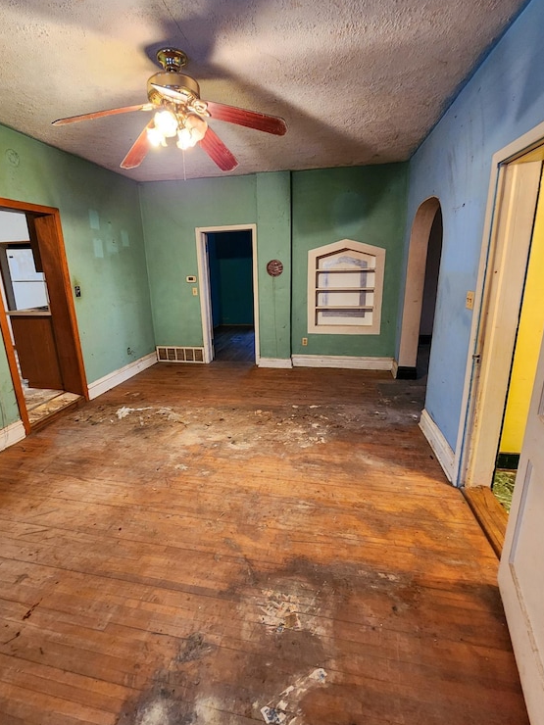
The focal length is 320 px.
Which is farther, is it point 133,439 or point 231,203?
point 231,203

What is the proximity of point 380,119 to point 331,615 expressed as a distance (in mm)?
3478

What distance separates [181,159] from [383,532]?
4.00 metres

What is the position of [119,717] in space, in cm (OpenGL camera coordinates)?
(-54, -124, -119)

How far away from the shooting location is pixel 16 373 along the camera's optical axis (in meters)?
2.86

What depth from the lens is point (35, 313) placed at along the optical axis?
3.59m

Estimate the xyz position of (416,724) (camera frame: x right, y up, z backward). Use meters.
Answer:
(0.48, -1.22, -1.18)

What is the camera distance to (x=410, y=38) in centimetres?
169

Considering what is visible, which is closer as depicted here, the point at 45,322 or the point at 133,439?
the point at 133,439

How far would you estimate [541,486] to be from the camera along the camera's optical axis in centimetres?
122

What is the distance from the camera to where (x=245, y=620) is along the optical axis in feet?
4.90

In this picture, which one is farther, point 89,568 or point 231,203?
point 231,203

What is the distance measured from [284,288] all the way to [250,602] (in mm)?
3699

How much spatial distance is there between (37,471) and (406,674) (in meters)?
2.65

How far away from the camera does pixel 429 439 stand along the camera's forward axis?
9.33 ft

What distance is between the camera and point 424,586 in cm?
165

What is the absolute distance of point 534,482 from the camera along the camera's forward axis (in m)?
1.28

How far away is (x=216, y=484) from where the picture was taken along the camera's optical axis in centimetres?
236

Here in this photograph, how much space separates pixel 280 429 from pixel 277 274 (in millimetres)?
2342

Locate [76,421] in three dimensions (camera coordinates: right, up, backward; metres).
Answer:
(-2.01, -0.59, -3.27)

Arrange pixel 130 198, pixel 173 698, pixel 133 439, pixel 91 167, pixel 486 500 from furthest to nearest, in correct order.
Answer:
pixel 130 198 > pixel 91 167 > pixel 133 439 > pixel 486 500 > pixel 173 698

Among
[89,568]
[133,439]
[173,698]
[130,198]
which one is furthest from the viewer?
[130,198]

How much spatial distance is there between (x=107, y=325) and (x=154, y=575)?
3182mm
